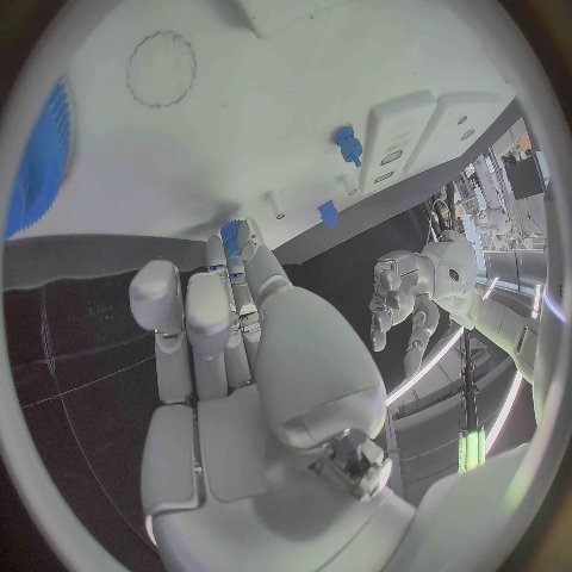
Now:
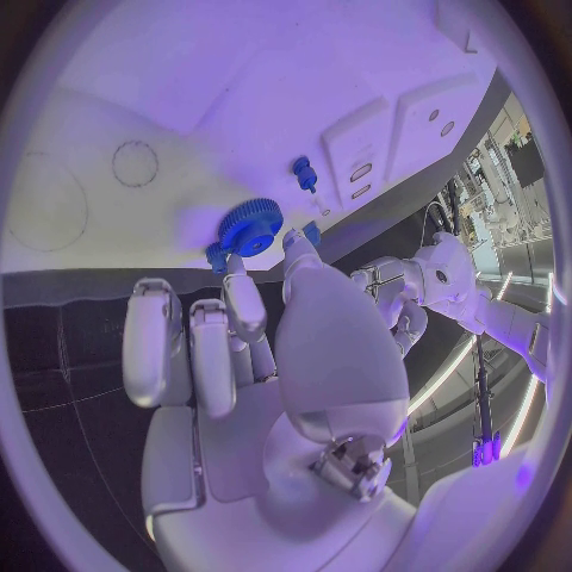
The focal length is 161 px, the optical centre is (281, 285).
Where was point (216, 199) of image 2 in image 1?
[249, 152]
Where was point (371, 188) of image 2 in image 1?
[392, 176]
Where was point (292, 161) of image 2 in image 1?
[337, 128]
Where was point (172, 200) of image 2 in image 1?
[195, 140]
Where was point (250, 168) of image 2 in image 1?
[298, 122]
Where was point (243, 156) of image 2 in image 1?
[297, 104]
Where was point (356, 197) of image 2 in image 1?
[378, 181]
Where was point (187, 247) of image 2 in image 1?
[198, 212]
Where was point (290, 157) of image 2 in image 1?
[337, 124]
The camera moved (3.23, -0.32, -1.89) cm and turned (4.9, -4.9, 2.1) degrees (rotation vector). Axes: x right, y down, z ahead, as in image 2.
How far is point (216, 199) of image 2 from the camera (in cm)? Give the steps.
Match in image 1: (249, 152)
Lens distortion: too large to triangulate
Depth by eye ≈ 10.0 cm
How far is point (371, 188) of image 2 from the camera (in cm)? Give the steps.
Match in image 1: (392, 176)
Lens distortion: too large to triangulate
Depth by eye ≈ 16.7 cm
